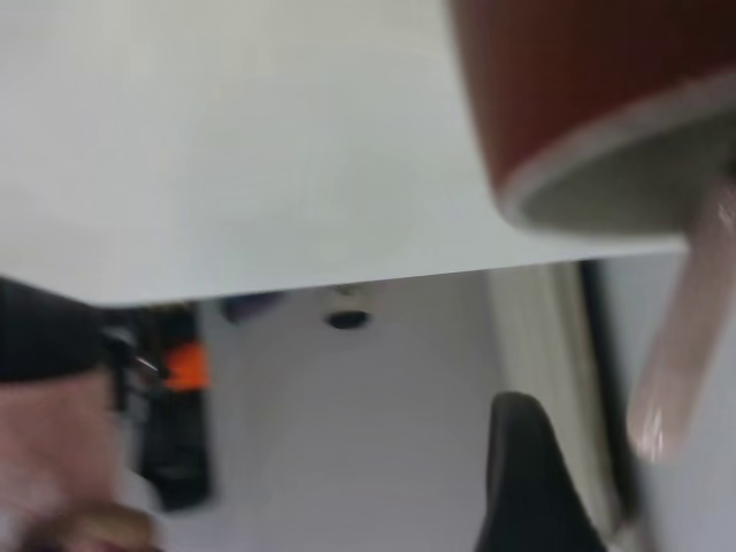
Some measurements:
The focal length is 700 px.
Q: I want the depth gap: how far behind the surface at (538, 278) is the surface at (193, 388)?
A: The surface at (193, 388) is 32.2 centimeters farther back.
Q: Are the camera and the surface at (499, 413) separated by more than 7 centimeters? (yes/no)
A: yes
Q: Find the distance between the surface at (607, 521) and the surface at (499, 413).
A: roughly 101.0 centimeters
Q: How far does the surface at (607, 521) lie from the point of view of this shot?
A: Maybe 102.0 centimeters.
Q: What distance is the surface at (168, 453) from the camera at?
A: About 133.3 centimeters from the camera.
